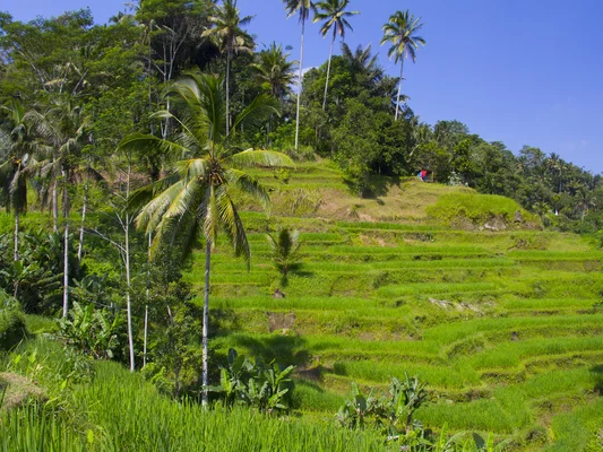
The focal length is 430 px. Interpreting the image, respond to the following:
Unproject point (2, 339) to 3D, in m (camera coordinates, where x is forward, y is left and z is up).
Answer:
(7.45, 5.24, -2.00)

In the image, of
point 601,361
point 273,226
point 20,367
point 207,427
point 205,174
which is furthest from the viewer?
point 273,226

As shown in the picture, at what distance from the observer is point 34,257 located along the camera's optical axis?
18.9 metres

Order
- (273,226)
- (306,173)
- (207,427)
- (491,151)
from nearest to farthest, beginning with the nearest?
(207,427) → (273,226) → (306,173) → (491,151)

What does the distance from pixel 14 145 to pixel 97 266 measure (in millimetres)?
6605

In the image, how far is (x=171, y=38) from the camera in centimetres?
3131

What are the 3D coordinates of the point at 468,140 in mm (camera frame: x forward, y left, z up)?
(37645, -14659, 7477)

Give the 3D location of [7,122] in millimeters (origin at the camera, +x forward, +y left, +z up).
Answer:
(31199, 21614, 7607)

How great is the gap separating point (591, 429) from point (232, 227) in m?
11.2

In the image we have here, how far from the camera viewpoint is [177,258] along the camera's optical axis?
10.5 meters

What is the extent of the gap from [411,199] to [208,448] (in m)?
30.0

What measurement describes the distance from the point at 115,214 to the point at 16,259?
764 cm

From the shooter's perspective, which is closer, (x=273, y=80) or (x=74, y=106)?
(x=74, y=106)

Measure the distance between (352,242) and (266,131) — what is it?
19.0 metres

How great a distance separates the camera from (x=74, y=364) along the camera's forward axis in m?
6.32

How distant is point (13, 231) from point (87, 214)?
949 cm

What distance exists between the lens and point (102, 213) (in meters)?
13.8

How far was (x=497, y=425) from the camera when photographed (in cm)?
1088

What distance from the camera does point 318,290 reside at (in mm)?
18635

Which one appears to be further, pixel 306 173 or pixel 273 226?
pixel 306 173

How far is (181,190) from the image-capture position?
1015 cm

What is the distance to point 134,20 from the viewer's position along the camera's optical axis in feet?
92.9

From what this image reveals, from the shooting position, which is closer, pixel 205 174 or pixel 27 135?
pixel 205 174
